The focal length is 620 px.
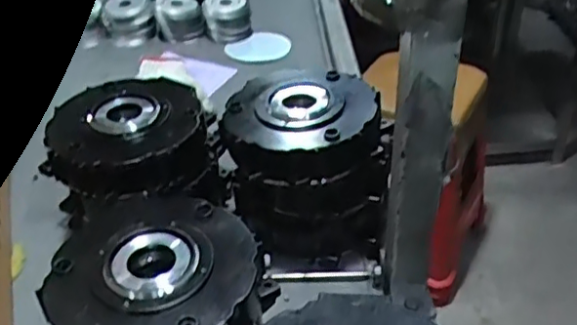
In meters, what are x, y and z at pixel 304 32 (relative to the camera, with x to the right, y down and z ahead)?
(0.029, -0.243, 1.156)

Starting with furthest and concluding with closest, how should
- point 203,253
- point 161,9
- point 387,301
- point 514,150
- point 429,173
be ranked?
point 514,150 → point 161,9 → point 429,173 → point 203,253 → point 387,301

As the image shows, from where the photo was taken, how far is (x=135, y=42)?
1.117 meters

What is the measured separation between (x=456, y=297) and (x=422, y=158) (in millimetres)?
1152

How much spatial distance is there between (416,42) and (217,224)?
0.737ft

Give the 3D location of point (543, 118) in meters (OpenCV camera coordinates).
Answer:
(0.900, -0.155, 2.179)

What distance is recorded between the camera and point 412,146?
0.529m

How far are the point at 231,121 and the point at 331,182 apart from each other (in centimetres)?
12.4

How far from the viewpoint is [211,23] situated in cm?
109.4

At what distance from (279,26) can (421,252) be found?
2.425 ft

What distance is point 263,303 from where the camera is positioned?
1.713ft

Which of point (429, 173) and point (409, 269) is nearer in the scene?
point (429, 173)

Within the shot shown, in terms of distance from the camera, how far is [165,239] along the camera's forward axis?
511mm

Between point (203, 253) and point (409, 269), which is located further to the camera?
point (409, 269)

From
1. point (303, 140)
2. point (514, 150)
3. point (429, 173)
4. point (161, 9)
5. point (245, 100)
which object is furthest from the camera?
point (514, 150)

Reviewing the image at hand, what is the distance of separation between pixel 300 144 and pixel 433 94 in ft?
0.528

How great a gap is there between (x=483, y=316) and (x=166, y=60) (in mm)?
1059

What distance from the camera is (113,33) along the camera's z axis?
3.634 feet

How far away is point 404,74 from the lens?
0.492 metres

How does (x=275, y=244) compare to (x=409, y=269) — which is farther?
(x=275, y=244)

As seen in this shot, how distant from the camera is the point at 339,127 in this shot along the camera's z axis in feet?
2.082

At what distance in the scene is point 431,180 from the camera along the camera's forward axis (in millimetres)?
572

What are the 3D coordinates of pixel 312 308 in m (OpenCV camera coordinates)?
(0.018, 0.109, 0.459)
